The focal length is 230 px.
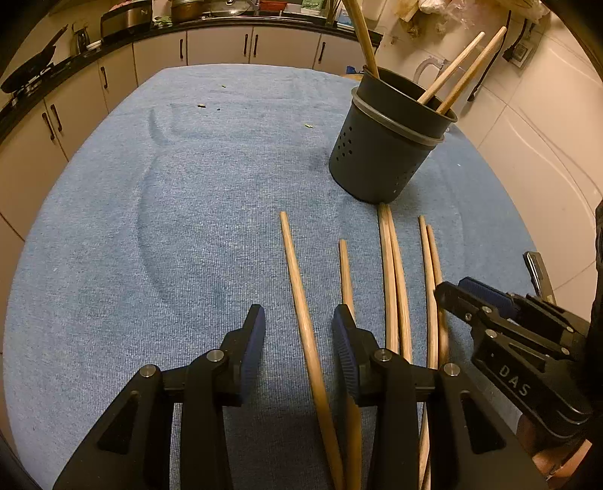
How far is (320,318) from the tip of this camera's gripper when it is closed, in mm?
13

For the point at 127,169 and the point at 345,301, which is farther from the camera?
the point at 127,169

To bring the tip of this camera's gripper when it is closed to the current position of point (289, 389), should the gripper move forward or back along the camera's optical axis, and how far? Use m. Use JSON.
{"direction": "back", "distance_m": 0.022}

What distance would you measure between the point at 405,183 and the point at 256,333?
16.2 centimetres

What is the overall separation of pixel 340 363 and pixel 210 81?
412mm

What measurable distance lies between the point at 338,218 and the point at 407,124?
3.42 inches

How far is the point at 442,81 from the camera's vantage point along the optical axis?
12.8 cm

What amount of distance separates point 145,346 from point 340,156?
0.642 ft

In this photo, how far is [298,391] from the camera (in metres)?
0.108

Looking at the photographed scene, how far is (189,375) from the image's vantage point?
0.065 metres

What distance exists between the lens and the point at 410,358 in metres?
0.123

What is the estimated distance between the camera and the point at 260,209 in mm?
164

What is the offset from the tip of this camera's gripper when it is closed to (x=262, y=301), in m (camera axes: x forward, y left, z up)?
(0.000, 0.022, 0.006)

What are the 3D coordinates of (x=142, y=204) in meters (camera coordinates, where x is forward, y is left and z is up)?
(0.146, 0.122, 0.036)

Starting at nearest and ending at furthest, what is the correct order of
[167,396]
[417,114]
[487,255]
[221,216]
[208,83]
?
[167,396], [417,114], [221,216], [487,255], [208,83]

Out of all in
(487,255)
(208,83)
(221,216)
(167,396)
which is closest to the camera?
(167,396)

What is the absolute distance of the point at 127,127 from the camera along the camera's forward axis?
0.192 m

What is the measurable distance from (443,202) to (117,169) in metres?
0.340

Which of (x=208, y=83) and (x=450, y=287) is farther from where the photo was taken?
(x=208, y=83)

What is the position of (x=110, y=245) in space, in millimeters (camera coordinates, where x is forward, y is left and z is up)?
(125, 135, 4)

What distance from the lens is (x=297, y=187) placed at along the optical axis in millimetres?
183

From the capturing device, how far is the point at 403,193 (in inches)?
8.26

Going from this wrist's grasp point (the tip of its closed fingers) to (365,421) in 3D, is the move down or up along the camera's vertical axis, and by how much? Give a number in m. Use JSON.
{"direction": "down", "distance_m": 0.063}

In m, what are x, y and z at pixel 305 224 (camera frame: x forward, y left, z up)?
(0.165, -0.004, 0.019)

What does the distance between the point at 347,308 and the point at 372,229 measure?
0.268 ft

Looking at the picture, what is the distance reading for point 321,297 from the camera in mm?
139
